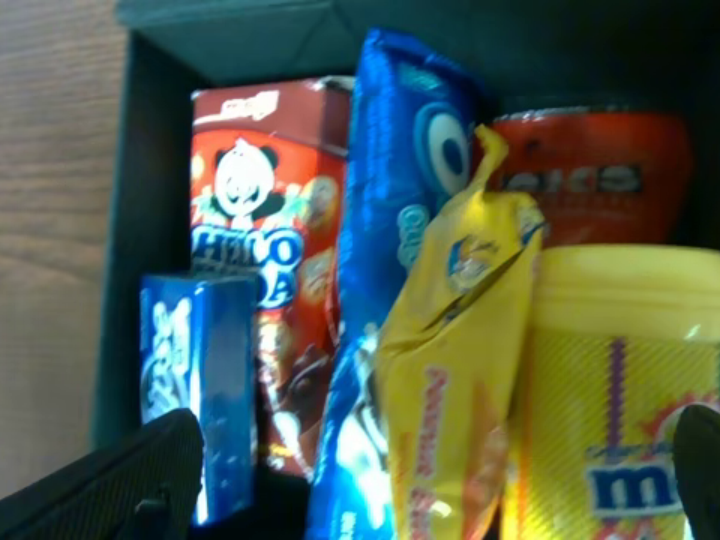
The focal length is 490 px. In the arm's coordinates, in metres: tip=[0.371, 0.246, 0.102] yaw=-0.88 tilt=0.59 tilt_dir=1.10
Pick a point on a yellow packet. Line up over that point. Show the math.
Yellow packet: at (452, 336)
Where the gripper would land: (450, 428)
Gap right in the picture ≈ 0.000 m
Gap up in the picture ≈ 0.021 m
Picture right, in the arm's axes = (cos(yaw), sin(yaw)) = (cos(-0.88), sin(-0.88)) = (0.637, -0.771)
Picture up, in the arm's axes = (-sin(yaw), cos(yaw)) = (0.771, 0.637)
Move = gap right · picture right + gap up · picture up = 0.000 · (0.637, -0.771) + 0.021 · (0.771, 0.637) = (0.016, 0.013) m
New position = tip + move = (0.371, 0.246) + (0.016, 0.013) = (0.387, 0.259) m
Length of the move = √(0.016² + 0.013²) = 0.021 m
Already lined up (within 0.02 m)? 0.021 ≥ 0.02, so no
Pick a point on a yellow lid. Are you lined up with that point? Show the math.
Yellow lid: at (641, 291)
Where the gripper would land: (450, 428)
Gap right in the picture ≈ 0.041 m
Gap up in the picture ≈ 0.031 m
Picture right, in the arm's axes = (cos(yaw), sin(yaw)) = (cos(-0.88), sin(-0.88)) = (0.637, -0.771)
Picture up, in the arm's axes = (-sin(yaw), cos(yaw)) = (0.771, 0.637)
Move = gap right · picture right + gap up · picture up = 0.041 · (0.637, -0.771) + 0.031 · (0.771, 0.637) = (0.050, -0.012) m
New position = tip + move = (0.371, 0.246) + (0.050, -0.012) = (0.421, 0.234) m
Length of the move = √(0.050² + (-0.012)²) = 0.051 m
Lined up (within 0.02 m)? 0.051 ≥ 0.02, so no
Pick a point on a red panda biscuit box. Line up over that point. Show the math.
Red panda biscuit box: at (267, 159)
Where the gripper would land: (450, 428)
Gap right in the picture ≈ -0.071 m
Gap up in the picture ≈ 0.078 m
Picture right, in the arm's axes = (cos(yaw), sin(yaw)) = (cos(-0.88), sin(-0.88)) = (0.637, -0.771)
Picture up, in the arm's axes = (-sin(yaw), cos(yaw)) = (0.771, 0.637)
Move = gap right · picture right + gap up · picture up = -0.071 · (0.637, -0.771) + 0.078 · (0.771, 0.637) = (0.015, 0.104) m
New position = tip + move = (0.371, 0.246) + (0.015, 0.104) = (0.386, 0.350) m
Length of the move = √(0.015² + 0.104²) = 0.105 m
Already lined up (within 0.02 m)? 0.105 ≥ 0.02, so no
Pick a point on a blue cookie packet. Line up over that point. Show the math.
Blue cookie packet: at (198, 309)
Where the gripper would land: (450, 428)
Gap right in the picture ≈ -0.081 m
Gap up in the picture ≈ 0.027 m
Picture right, in the arm's axes = (cos(yaw), sin(yaw)) = (cos(-0.88), sin(-0.88)) = (0.637, -0.771)
Picture up, in the arm's axes = (-sin(yaw), cos(yaw)) = (0.771, 0.637)
Move = gap right · picture right + gap up · picture up = -0.081 · (0.637, -0.771) + 0.027 · (0.771, 0.637) = (-0.031, 0.080) m
New position = tip + move = (0.371, 0.246) + (-0.031, 0.080) = (0.340, 0.326) m
Length of the move = √((-0.031)² + 0.080²) = 0.086 m
Already lined up (within 0.02 m)? 0.086 ≥ 0.02, so no
